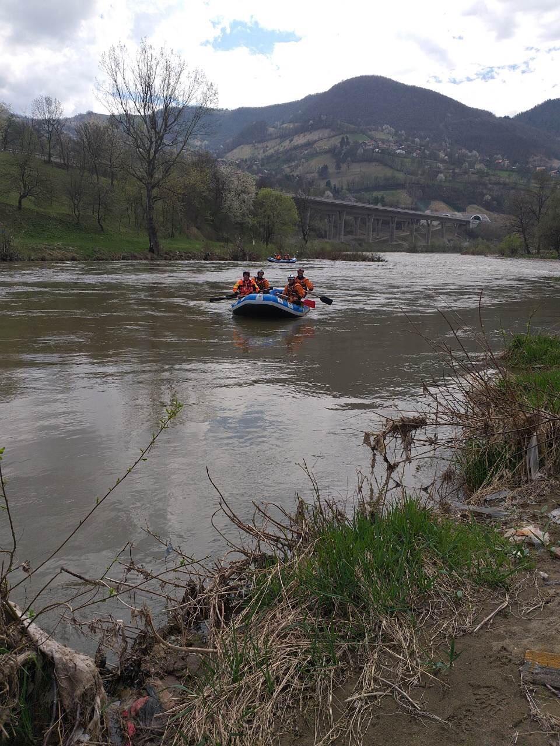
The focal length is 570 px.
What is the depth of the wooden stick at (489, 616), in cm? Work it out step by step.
Edge pixels: (509, 595), (473, 633)
True size ≈ 23.9 cm
Size in the image = √((509 - 473)² + (633 - 595)²) = 52 px
Distance from the camera = focal length × true size / size in the image = 570 × 23.9 / 52 = 262.0 cm
